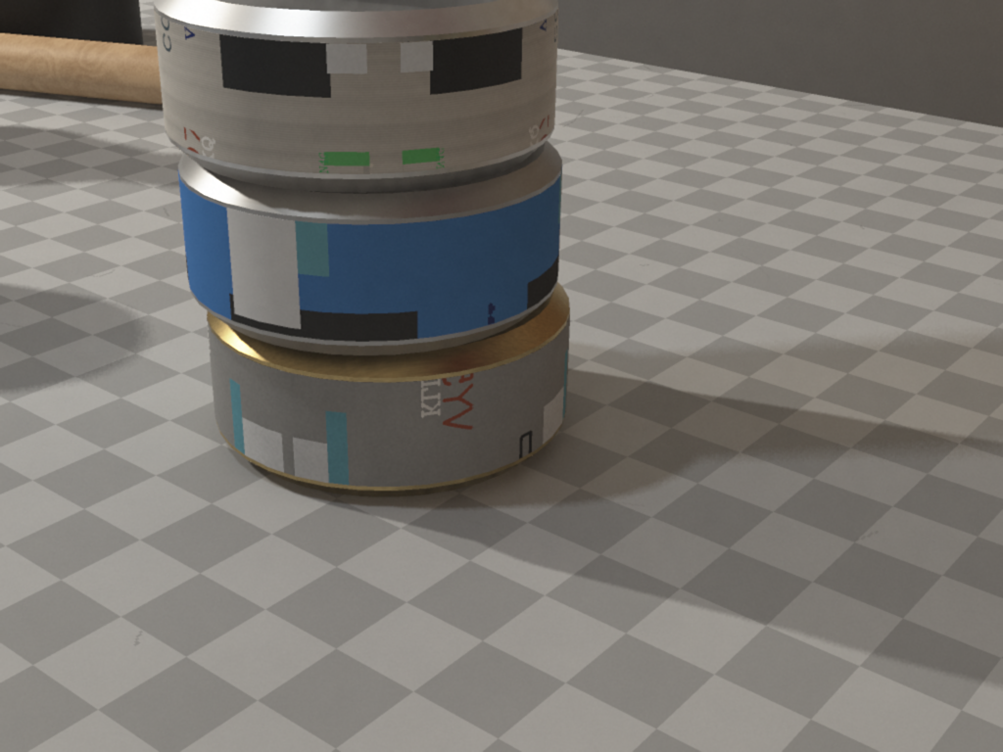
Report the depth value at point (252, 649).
~24.6 cm.

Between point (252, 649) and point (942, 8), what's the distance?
~313.0 cm.

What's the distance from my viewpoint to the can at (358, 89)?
~25.1 cm.

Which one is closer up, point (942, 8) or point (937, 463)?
Point (937, 463).

